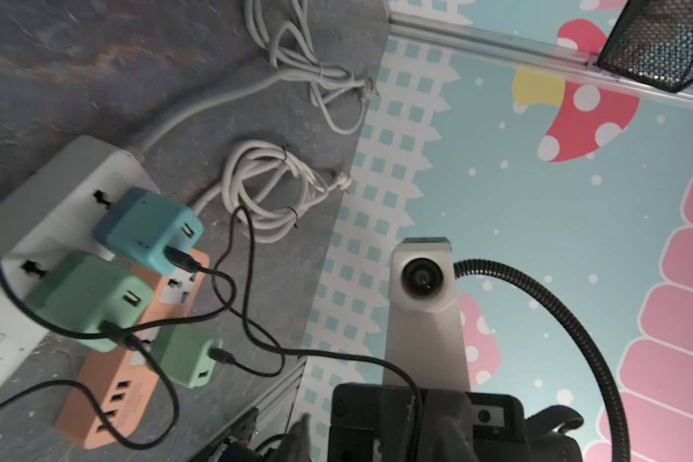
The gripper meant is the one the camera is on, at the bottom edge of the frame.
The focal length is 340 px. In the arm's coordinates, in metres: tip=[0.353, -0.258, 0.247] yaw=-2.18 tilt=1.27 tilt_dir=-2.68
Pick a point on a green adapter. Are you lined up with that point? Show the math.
Green adapter: at (90, 291)
Going straight down, the gripper lands: left of the picture
Offset right in the picture ≈ 0.020 m
Offset up in the picture ≈ -0.050 m
Picture right, in the arm's axes = (cos(yaw), sin(yaw)) = (cos(-2.18), sin(-2.18)) = (-0.572, -0.820)
Picture up, in the arm's axes = (-sin(yaw), cos(yaw)) = (0.820, -0.572)
Move = offset right × picture right + offset up × picture up = 0.020 × (-0.572, -0.820) + (-0.050) × (0.820, -0.572) = (-0.052, 0.012) m
Target = tip + move = (0.353, -0.258) + (-0.052, 0.012) = (0.301, -0.246) m
Length of the move = √((-0.052)² + 0.012²) = 0.053 m
Lined up (within 0.02 m)? 0.053 ≥ 0.02, so no
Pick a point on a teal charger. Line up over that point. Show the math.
Teal charger: at (146, 223)
Going straight down, the gripper lands: left of the picture
Offset right in the picture ≈ 0.067 m
Offset up in the picture ≈ -0.049 m
Picture right, in the arm's axes = (cos(yaw), sin(yaw)) = (cos(-2.18), sin(-2.18)) = (-0.572, -0.820)
Picture up, in the arm's axes = (-sin(yaw), cos(yaw)) = (0.820, -0.572)
Move = offset right × picture right + offset up × picture up = 0.067 × (-0.572, -0.820) + (-0.049) × (0.820, -0.572) = (-0.079, -0.027) m
Target = tip + move = (0.353, -0.258) + (-0.079, -0.027) = (0.274, -0.285) m
Length of the move = √((-0.079)² + (-0.027)²) = 0.083 m
Lined up to begin with (within 0.02 m)? 0.083 ≥ 0.02, so no
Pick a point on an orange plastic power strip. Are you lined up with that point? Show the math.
Orange plastic power strip: at (123, 381)
Going straight down, the gripper lands: left of the picture
Offset right in the picture ≈ -0.006 m (measured parallel to the ground, though from here the point appears right of the landing spot)
Offset up in the picture ≈ -0.169 m
Picture right, in the arm's axes = (cos(yaw), sin(yaw)) = (cos(-2.18), sin(-2.18)) = (-0.572, -0.820)
Picture up, in the arm's axes = (-sin(yaw), cos(yaw)) = (0.820, -0.572)
Move = offset right × picture right + offset up × picture up = -0.006 × (-0.572, -0.820) + (-0.169) × (0.820, -0.572) = (-0.135, 0.102) m
Target = tip + move = (0.353, -0.258) + (-0.135, 0.102) = (0.218, -0.156) m
Length of the move = √((-0.135)² + 0.102²) = 0.169 m
Lined up (within 0.02 m)? 0.169 ≥ 0.02, so no
